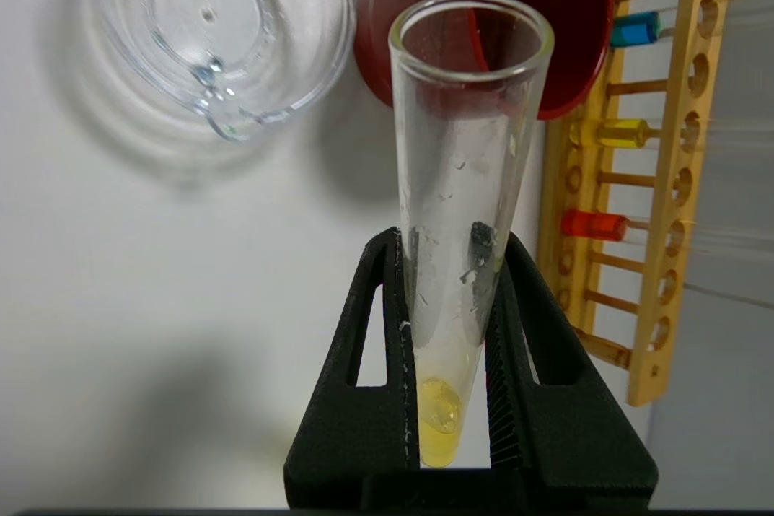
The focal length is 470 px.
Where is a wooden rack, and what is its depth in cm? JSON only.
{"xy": [581, 175], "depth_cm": 32.6}
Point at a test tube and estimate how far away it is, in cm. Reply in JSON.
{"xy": [645, 27], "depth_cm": 26.4}
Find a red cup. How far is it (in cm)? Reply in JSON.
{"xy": [577, 47], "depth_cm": 19.9}
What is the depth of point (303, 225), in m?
0.230
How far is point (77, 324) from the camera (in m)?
0.181
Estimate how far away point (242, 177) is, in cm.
20.8
